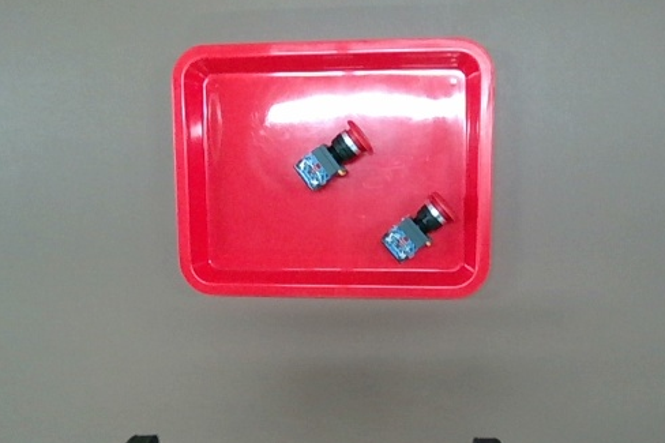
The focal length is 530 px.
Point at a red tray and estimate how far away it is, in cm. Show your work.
Location: (258, 105)
Edges: (176, 169), (491, 169)
Apparent span = 491 − 176 = 315 px
Actual span ≈ 32.9 cm
Depth = focal length × actual span / apparent span = 530 × 32.9 / 315 = 55.4 cm
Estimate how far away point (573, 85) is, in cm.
54.6
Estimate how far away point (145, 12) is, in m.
0.573
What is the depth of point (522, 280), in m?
0.577
